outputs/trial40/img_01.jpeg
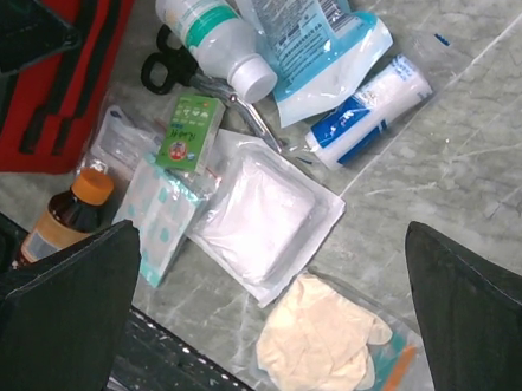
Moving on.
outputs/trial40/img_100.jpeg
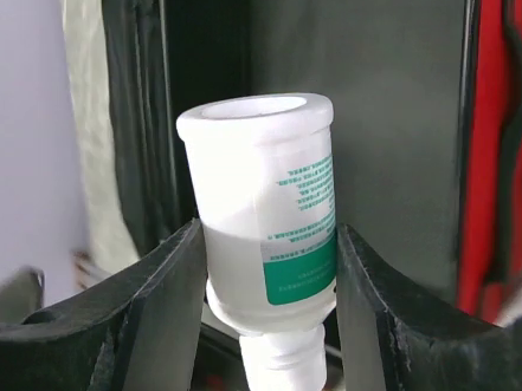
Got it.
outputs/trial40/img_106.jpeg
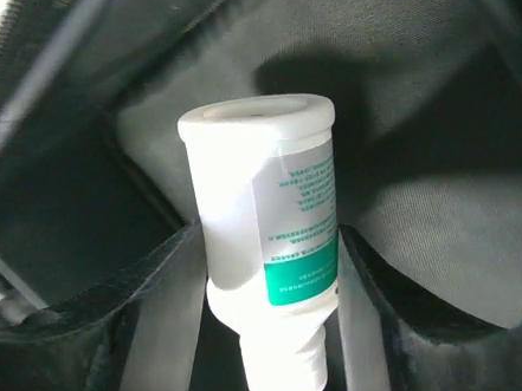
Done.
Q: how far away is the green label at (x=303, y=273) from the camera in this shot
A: 13.4 centimetres.
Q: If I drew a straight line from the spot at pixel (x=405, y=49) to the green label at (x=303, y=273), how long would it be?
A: 7.0 centimetres.
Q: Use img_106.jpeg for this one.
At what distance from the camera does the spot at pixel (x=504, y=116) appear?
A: 12.3 centimetres.
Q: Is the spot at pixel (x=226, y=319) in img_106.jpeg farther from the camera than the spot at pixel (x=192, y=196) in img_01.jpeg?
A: No.
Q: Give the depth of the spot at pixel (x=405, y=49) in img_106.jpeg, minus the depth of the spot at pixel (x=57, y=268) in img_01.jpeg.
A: 2.2 centimetres.
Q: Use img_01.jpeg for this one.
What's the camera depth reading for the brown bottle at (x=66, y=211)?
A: 38.6 centimetres.
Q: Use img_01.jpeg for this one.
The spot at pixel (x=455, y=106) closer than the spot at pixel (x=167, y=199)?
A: Yes.
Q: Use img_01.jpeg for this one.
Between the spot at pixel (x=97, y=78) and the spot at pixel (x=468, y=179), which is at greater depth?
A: The spot at pixel (x=97, y=78).
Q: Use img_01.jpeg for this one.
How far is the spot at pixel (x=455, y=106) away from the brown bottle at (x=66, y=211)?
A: 30.5 centimetres.
